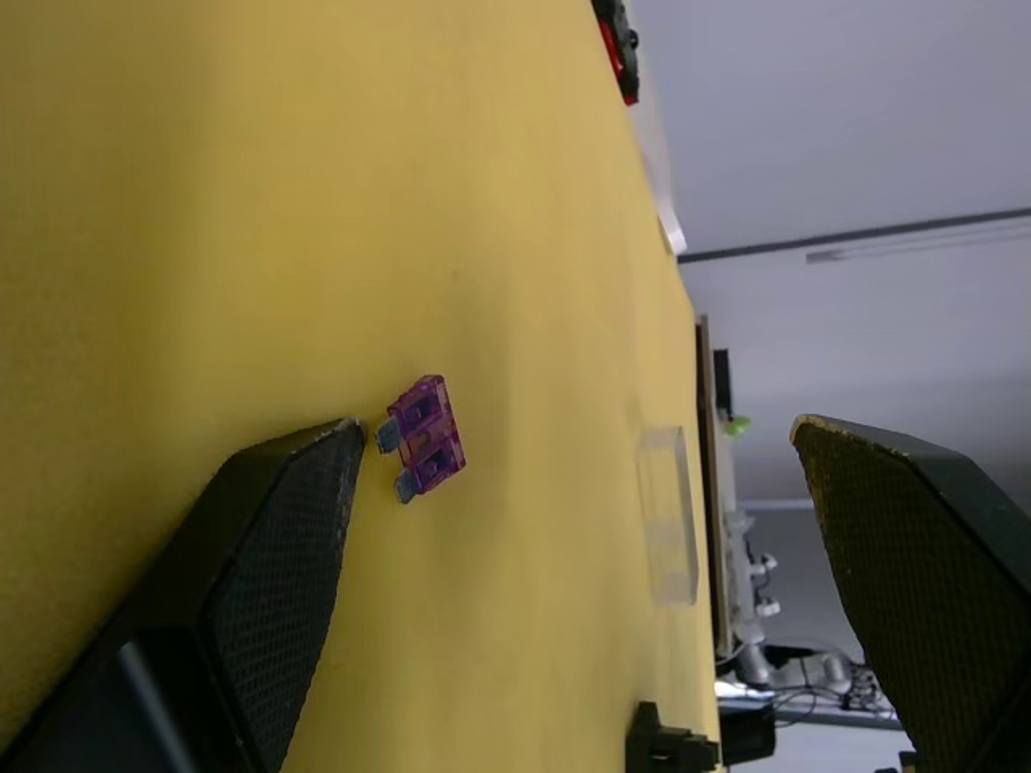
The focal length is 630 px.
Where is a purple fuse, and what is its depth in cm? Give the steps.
Location: (424, 437)
Endpoints: (404, 393), (439, 483)
Apparent span = sqrt((439 - 404)^2 + (483 - 393)^2) = 97 px
Actual span: about 1.8 cm
Distance = focal length * actual span / apparent span = 630 * 1.8 / 97 = 11.7 cm
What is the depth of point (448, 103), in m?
0.155
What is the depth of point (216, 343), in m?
0.079
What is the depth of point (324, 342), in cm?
10.0
